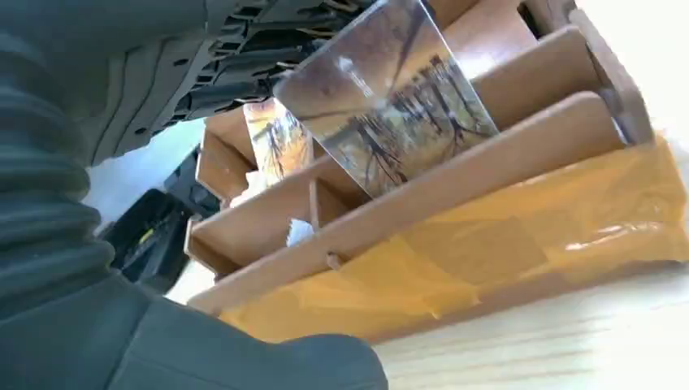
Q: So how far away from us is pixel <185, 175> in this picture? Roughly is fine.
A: 50 cm
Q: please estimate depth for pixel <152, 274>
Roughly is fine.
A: 51 cm
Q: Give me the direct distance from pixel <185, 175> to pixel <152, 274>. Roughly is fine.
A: 15 cm
